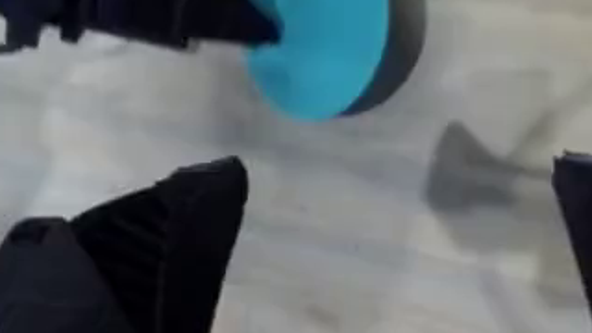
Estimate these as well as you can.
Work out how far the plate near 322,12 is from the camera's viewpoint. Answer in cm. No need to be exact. 36 cm
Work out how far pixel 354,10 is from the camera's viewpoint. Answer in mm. 352 mm
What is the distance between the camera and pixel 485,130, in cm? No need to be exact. 35 cm
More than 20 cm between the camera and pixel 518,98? yes
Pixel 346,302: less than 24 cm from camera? no
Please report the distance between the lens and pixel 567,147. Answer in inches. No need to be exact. 13 in
